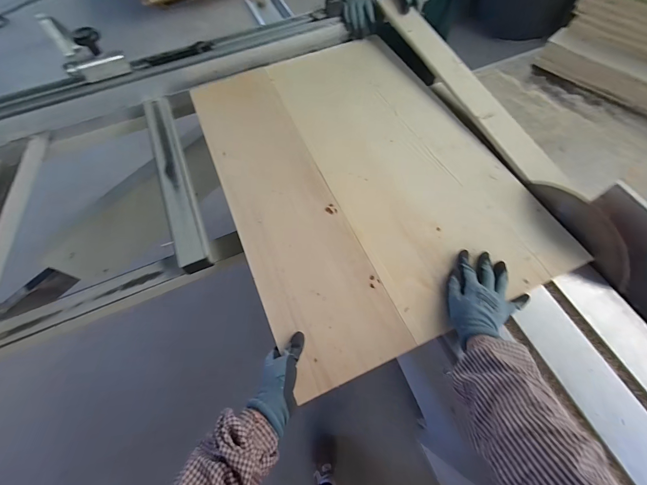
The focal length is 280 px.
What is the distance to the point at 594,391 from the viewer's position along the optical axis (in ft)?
1.422

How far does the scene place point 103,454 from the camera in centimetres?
127.1

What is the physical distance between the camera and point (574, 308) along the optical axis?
0.489 metres

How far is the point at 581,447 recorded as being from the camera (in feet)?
0.802

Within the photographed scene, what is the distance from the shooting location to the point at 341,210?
57.5 centimetres

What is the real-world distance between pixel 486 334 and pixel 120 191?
3.914 ft

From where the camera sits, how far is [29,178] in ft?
2.255

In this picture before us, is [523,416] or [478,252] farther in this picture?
[478,252]

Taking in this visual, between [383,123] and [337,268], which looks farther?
[383,123]

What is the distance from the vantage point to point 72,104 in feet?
2.349

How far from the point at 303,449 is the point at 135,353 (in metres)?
0.910

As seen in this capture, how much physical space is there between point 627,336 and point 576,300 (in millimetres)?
83

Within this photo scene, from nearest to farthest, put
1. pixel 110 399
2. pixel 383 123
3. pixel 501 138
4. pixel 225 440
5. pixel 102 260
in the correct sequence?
pixel 225 440
pixel 501 138
pixel 383 123
pixel 102 260
pixel 110 399

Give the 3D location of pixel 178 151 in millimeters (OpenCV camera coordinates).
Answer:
(-352, -223, 687)

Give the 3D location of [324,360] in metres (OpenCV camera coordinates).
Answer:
(0.002, 0.189, 0.451)

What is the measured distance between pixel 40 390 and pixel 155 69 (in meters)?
1.280

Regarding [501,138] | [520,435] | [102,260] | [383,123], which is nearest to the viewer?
[520,435]

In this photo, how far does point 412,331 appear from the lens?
1.529ft

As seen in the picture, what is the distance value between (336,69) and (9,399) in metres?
1.581

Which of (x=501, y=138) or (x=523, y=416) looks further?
(x=501, y=138)

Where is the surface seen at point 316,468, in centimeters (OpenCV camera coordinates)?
(-2.6, 81.3, 101.2)

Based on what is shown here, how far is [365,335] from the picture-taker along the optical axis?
46.7 cm

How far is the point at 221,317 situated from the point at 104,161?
3.226ft
